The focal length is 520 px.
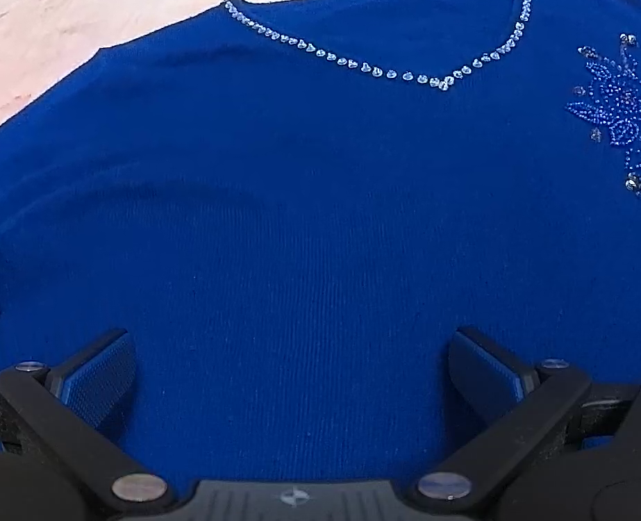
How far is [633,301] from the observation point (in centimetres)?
14.4

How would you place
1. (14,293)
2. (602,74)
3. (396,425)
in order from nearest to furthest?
(396,425)
(14,293)
(602,74)

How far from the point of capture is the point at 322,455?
0.135 m

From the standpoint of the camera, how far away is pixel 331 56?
0.780 feet

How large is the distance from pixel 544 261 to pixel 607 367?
41 millimetres

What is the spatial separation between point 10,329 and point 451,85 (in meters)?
0.207

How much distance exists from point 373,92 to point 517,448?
17.8 centimetres

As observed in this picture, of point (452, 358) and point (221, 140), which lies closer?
point (452, 358)

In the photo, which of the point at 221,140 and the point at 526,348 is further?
the point at 221,140

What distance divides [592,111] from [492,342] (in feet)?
0.424

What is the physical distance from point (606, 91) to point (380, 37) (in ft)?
0.380

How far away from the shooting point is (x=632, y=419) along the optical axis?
7.6cm

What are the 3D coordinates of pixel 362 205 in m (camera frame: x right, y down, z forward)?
(0.015, -0.019, 0.181)

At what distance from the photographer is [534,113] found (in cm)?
19.7

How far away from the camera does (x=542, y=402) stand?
0.280 ft

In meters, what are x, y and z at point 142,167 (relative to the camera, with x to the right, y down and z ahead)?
(-0.075, -0.039, 0.207)

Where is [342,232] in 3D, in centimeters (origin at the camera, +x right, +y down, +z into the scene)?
(0.7, -1.0, 17.6)

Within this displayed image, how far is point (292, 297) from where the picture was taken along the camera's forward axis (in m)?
0.164

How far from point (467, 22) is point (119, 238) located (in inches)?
7.98

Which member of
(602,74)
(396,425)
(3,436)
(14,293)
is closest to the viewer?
(3,436)

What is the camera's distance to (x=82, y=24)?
1.072ft

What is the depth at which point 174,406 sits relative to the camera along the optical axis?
0.147 metres

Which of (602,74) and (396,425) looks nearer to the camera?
(396,425)
